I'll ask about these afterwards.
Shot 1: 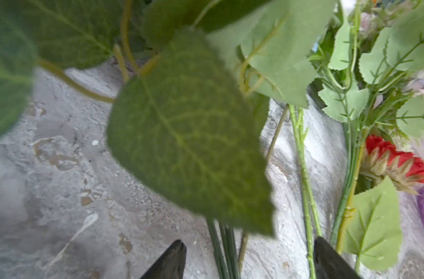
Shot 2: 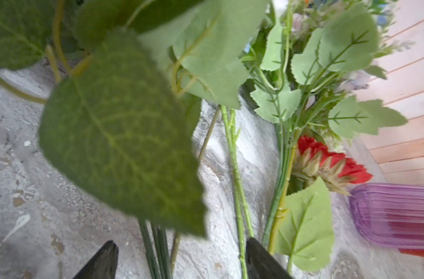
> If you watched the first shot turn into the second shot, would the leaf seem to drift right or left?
Left
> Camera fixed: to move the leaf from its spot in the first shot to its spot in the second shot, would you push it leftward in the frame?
Yes
